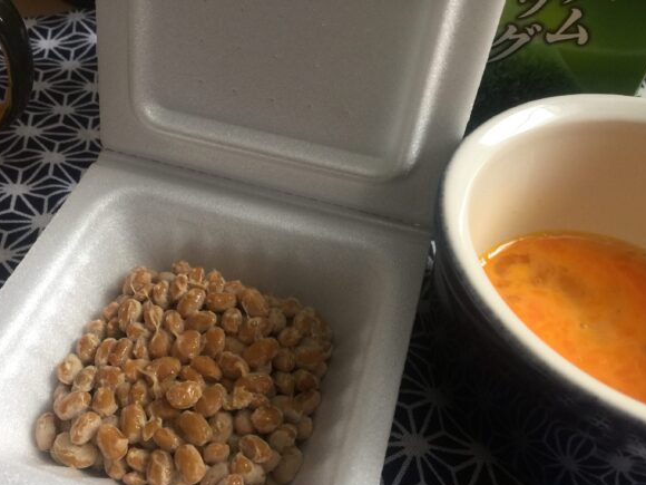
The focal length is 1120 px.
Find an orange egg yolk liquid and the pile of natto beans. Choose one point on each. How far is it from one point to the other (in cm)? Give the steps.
Orange egg yolk liquid: at (588, 304), depth ≈ 26.8 cm
Pile of natto beans: at (192, 390), depth ≈ 25.6 cm
Gap in the image plane ≈ 9.6 cm
Depth gap = 26.8 - 25.6 = 1.2 cm
Distance = sqrt(gap in the image plane^2 + depth gap^2) = sqrt(9.6^2 + 1.2^2) = 9.7 cm
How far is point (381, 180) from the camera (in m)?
0.28
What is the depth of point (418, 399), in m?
0.28
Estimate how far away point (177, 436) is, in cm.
25.4
